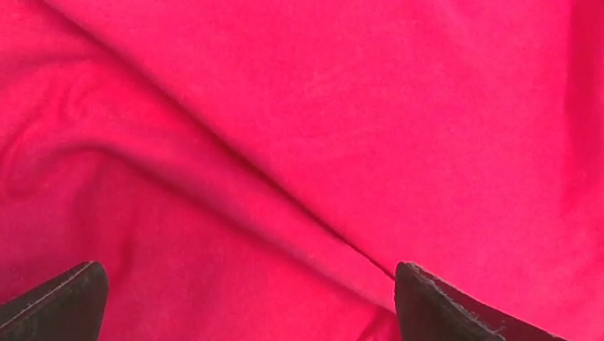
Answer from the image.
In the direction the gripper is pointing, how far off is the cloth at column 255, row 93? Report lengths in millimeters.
109

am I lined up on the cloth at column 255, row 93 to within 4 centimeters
yes

